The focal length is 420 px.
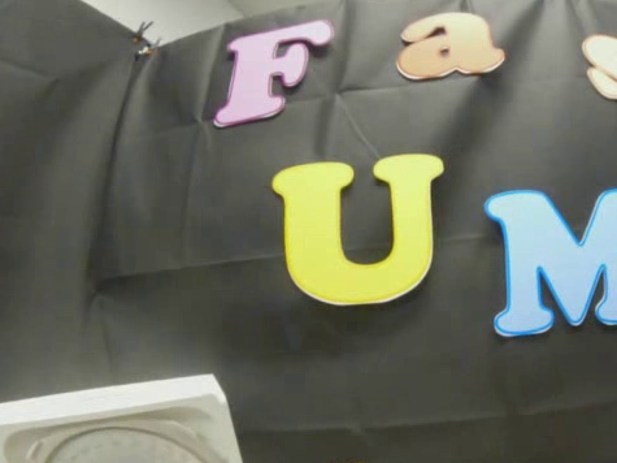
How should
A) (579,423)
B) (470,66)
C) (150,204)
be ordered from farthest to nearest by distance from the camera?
(150,204) > (470,66) > (579,423)

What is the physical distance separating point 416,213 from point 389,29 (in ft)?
1.931

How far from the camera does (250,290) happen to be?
910mm

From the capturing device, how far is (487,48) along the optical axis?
86.4 centimetres

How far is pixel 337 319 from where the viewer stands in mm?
847

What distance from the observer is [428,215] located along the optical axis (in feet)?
2.697

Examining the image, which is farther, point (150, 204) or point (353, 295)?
point (150, 204)

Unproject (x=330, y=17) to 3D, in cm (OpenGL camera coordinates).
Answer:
(0.1, 68.4, -103.8)

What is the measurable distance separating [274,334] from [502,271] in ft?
1.655

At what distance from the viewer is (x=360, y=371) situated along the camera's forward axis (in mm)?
814

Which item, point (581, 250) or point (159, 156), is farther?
point (159, 156)

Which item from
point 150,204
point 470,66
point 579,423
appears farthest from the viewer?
point 150,204

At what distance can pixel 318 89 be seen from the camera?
98.1cm

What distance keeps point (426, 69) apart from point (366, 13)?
0.300 meters

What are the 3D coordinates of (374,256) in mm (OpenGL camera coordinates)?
(138, -60, -857)

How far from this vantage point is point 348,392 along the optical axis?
2.665 ft

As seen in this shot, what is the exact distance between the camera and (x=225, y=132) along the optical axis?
1.033 meters

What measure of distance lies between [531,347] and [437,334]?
19.9 centimetres

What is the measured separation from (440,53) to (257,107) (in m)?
0.466

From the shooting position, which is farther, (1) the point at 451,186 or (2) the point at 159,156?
(2) the point at 159,156

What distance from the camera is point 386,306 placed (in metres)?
0.822

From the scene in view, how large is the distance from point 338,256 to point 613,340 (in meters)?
0.615

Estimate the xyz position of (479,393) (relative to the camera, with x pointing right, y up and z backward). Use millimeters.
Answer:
(335, -371, -722)
